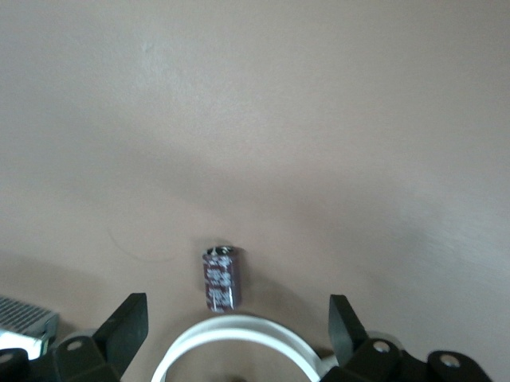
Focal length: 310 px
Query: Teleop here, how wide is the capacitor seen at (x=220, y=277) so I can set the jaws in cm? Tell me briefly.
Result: I'd estimate 2.9cm.
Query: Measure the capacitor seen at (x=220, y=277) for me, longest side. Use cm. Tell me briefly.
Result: 5.3cm.
